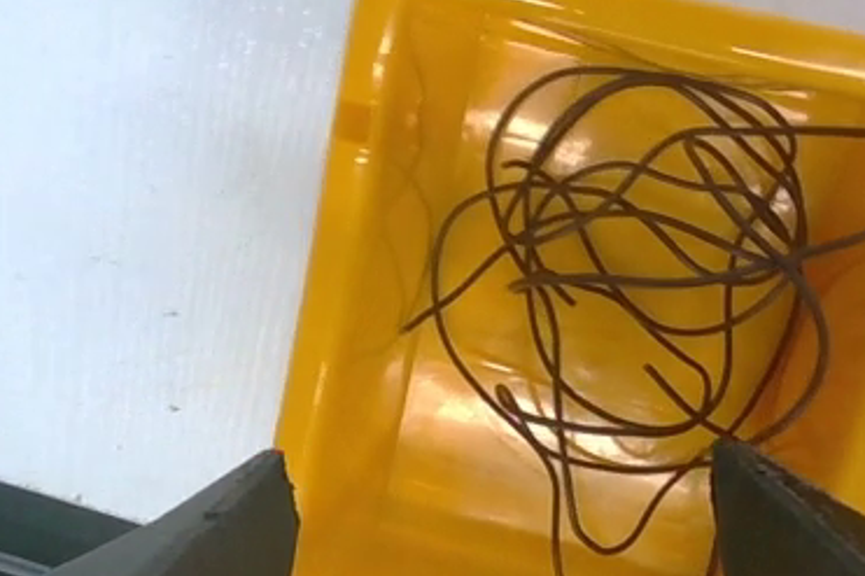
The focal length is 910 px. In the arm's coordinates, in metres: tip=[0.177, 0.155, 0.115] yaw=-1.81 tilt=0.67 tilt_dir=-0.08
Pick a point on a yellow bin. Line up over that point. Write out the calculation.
Yellow bin: pixel (423, 565)
Where the gripper would land: (555, 339)
Error right in the picture ≈ -0.035 m
Error up in the picture ≈ -0.061 m
Picture right, in the arm's axes = (cos(yaw), sin(yaw)) = (cos(-1.81), sin(-1.81)) = (-0.237, -0.972)
Picture up, in the arm's axes = (-sin(yaw), cos(yaw)) = (0.972, -0.237)
Move = error right × picture right + error up × picture up = -0.035 × (-0.237, -0.972) + (-0.061) × (0.972, -0.237) = (-0.051, 0.048) m
Target = tip + move = (0.177, 0.155) + (-0.051, 0.048) = (0.126, 0.203) m
Length of the move = √((-0.051)² + 0.048²) = 0.070 m
Lined up before moving (within 0.02 m)? 0.070 ≥ 0.02, so no
